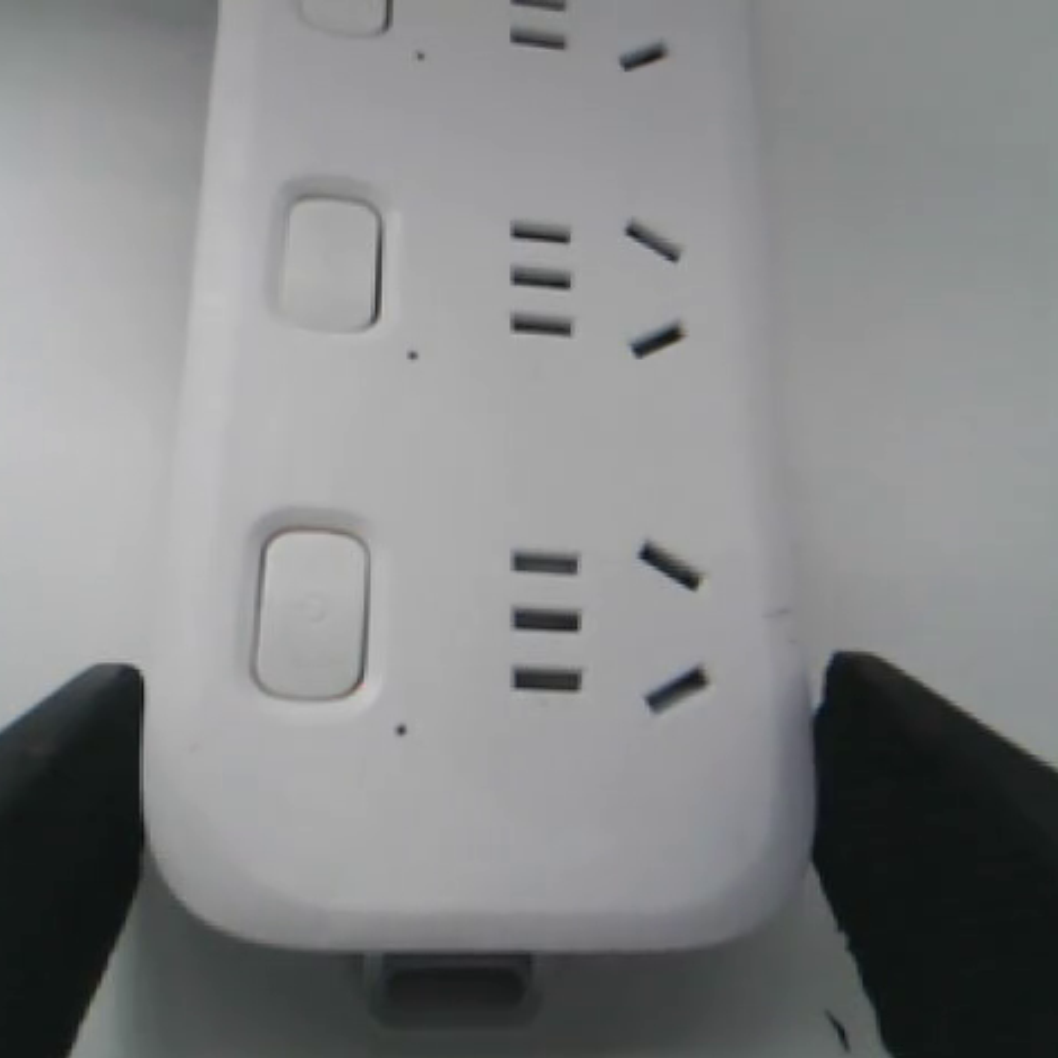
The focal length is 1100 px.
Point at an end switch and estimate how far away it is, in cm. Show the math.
Pixel: (311, 612)
Endpoints: (308, 700), (316, 527)
Size in pixels = sqrt((316 - 308)^2 + (700 - 527)^2) = 173 px
True size ≈ 1.8 cm
Distance from the camera = focal length * true size / size in pixels = 1100 * 1.8 / 173 = 11.4 cm
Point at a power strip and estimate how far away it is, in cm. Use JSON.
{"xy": [475, 764], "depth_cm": 11.3}
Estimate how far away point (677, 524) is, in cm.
12.6
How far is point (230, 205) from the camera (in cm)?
13.1
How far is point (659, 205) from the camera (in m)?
0.14
